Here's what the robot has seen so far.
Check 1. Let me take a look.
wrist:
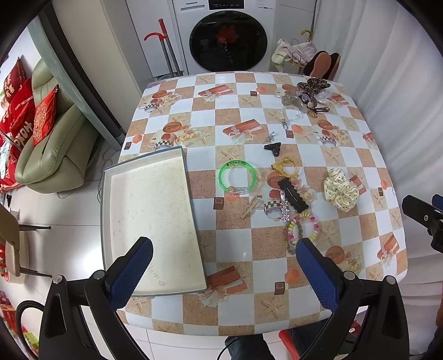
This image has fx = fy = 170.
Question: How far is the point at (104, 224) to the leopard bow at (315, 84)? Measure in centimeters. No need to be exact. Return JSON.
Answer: {"estimate_cm": 72}

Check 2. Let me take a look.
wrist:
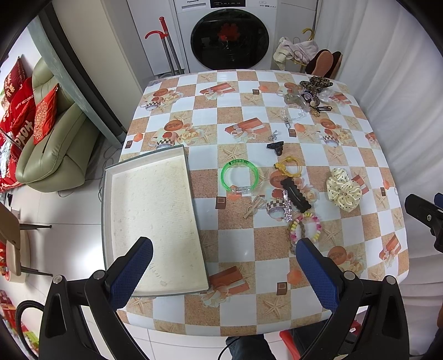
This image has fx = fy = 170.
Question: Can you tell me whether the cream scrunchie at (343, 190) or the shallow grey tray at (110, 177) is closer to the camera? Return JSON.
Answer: {"estimate": "cream scrunchie"}

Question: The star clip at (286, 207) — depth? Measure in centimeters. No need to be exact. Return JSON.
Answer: {"estimate_cm": 32}

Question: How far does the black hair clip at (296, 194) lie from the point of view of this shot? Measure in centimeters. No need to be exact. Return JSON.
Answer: {"estimate_cm": 32}

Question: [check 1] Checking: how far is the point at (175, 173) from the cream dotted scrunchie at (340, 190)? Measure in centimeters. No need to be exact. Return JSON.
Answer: {"estimate_cm": 35}

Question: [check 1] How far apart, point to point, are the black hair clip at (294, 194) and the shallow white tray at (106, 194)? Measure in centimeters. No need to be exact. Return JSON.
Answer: {"estimate_cm": 42}

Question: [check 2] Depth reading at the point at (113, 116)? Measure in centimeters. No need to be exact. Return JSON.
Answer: {"estimate_cm": 91}

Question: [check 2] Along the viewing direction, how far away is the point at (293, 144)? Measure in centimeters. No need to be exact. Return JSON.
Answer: {"estimate_cm": 37}

